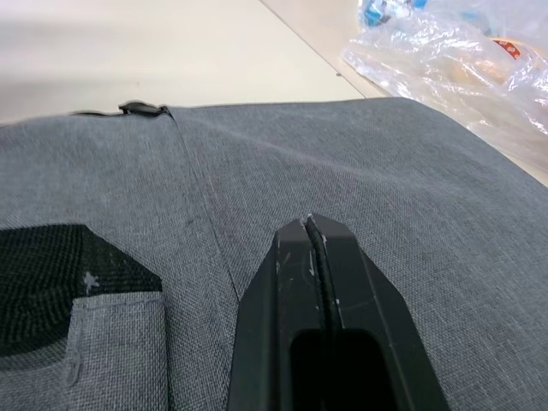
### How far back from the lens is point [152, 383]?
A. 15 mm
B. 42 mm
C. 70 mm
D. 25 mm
C

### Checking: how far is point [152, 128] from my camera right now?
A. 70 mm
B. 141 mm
B

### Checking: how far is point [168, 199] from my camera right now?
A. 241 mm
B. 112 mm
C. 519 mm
B

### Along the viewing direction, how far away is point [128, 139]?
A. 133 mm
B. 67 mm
A

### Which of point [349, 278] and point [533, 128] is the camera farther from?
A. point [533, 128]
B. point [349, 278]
A

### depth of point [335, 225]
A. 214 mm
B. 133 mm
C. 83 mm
C

